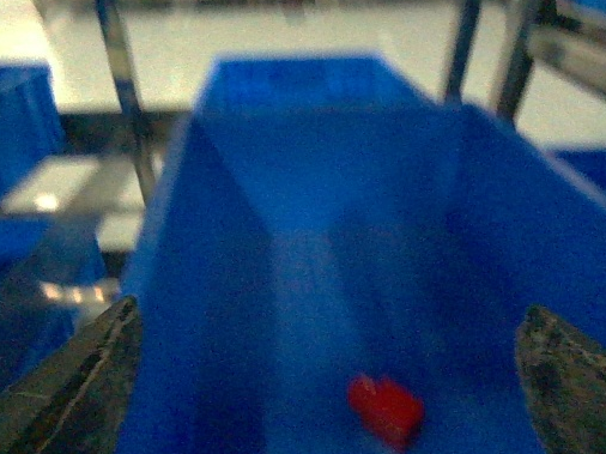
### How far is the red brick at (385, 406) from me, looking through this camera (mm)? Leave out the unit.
369

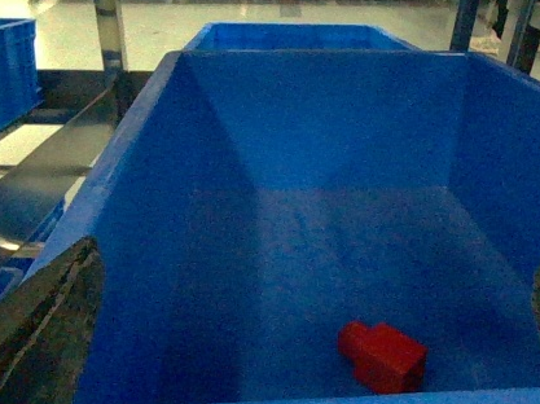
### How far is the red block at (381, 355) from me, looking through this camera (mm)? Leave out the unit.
342

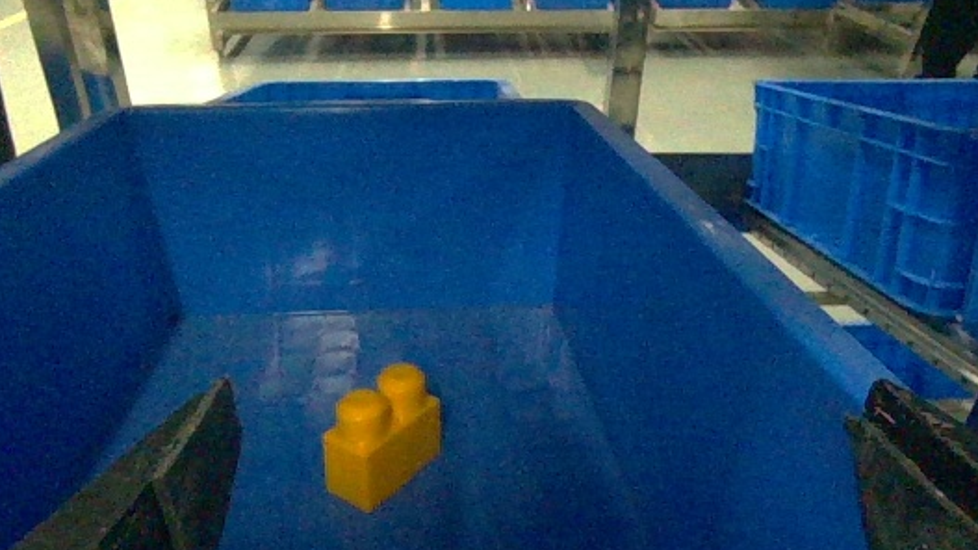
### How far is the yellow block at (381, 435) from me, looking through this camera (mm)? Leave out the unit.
388

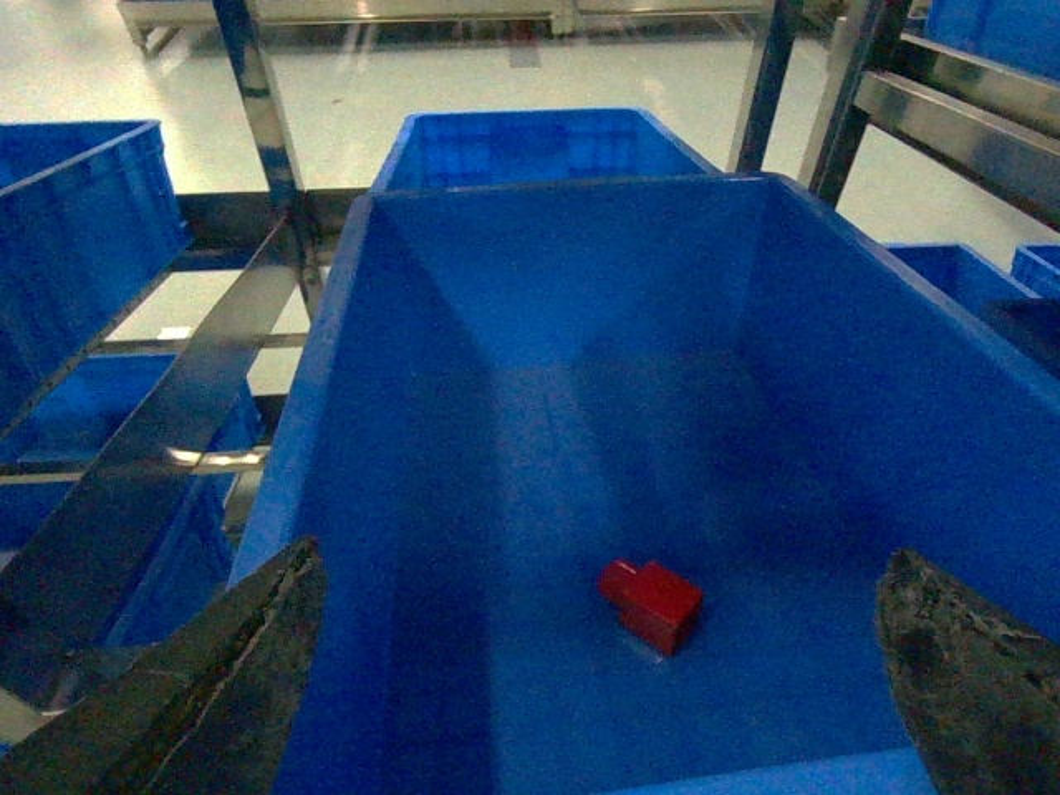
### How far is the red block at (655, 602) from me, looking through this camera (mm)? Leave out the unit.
375

